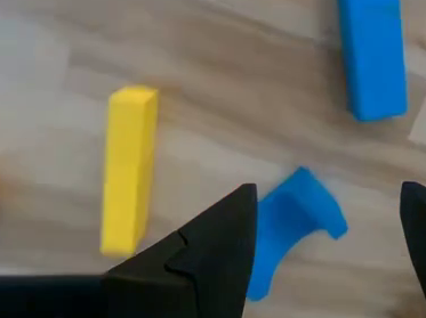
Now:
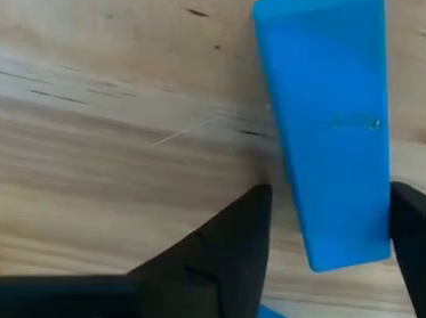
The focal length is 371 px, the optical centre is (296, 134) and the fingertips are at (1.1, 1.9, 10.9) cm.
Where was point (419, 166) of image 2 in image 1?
[418, 64]
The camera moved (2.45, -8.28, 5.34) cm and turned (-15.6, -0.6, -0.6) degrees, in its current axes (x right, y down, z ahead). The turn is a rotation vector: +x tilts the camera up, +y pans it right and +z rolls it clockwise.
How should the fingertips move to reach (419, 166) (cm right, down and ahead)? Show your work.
Match in image 1: (418, 64)
Lens distortion: small
With the camera's turn undone = (418, 64) rotated by (15.6, 0.6, 0.6) degrees = (436, -48)
Disparity in y = -48 − 166 = -214 px
Pixels from centre = -48 − 134 = -182 px
Depth = (focal length × move down − pixels from centre × move ahead) ÷ disparity = (371 × (-8.28) − (-182) × 5.34) ÷ (-214) = (-3071.88 − (-971.88)) ÷ (-214) = -2100 ÷ (-214) = 9.8 cm
Right of the camera = (x − centre x) × depth ÷ focal length = (419 − 296) × 9.8 ÷ 371 = 3.2 cm
Down from the camera = (y − centre y) × depth ÷ focal length = (166 − 134) × 9.8 ÷ 371 = 0.8 cm
Offset = (right, down, depth) − fingertips = (3.2, 0.8, 9.8) − (1.1, 1.9, 10.9) = (2.1, -1.1, -1.1) cm
Between the fingers? maybe
